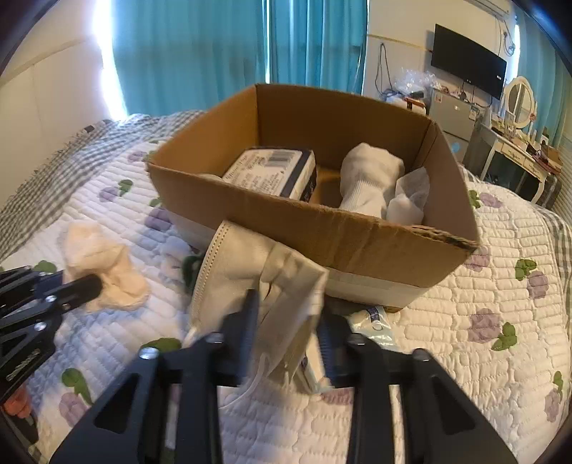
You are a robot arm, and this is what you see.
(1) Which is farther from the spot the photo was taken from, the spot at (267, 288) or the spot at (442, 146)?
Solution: The spot at (442, 146)
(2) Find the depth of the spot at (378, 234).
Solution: 98 millimeters
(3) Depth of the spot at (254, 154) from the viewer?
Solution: 218 millimeters
